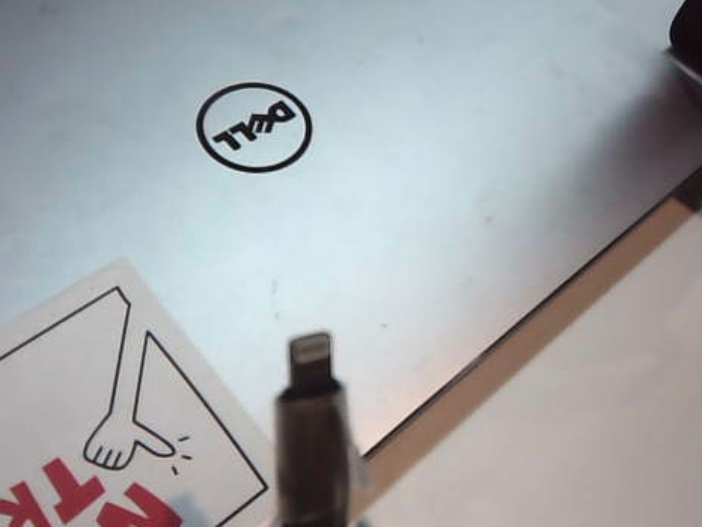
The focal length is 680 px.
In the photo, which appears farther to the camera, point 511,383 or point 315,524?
point 511,383

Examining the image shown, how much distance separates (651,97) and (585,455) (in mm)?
147

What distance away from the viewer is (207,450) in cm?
19.1

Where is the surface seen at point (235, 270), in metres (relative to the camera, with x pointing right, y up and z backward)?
(-0.036, -0.002, -0.219)

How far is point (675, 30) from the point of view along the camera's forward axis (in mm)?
301

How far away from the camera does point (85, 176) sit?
231 mm

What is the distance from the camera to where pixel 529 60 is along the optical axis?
0.904 feet

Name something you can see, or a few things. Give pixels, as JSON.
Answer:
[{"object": "plug", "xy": [311, 365]}]

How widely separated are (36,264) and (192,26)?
11.1cm

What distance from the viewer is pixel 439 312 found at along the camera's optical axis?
8.60 inches

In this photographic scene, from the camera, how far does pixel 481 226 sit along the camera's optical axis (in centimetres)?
23.6

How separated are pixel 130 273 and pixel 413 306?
0.089 meters

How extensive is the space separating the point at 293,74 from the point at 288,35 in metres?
0.020

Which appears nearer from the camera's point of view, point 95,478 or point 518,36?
point 95,478

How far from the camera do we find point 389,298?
0.718 feet

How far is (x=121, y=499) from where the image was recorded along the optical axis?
184 mm

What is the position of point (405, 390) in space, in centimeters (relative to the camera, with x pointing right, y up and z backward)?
(1.7, -3.8, -20.5)

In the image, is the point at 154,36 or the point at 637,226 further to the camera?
the point at 154,36
